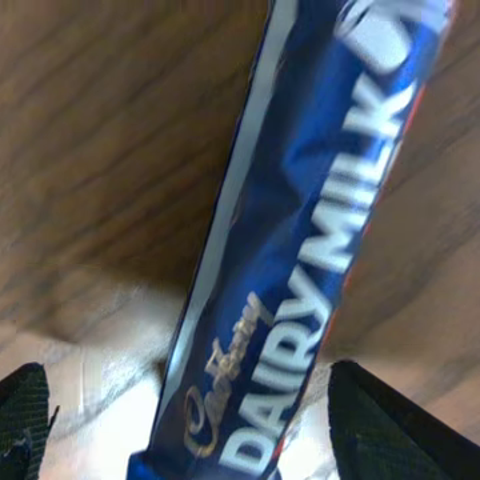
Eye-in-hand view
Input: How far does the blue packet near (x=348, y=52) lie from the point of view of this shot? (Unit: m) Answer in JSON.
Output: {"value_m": 0.069}
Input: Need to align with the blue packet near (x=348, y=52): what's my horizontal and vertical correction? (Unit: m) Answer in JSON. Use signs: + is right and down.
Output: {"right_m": 0.027, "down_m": -0.069}
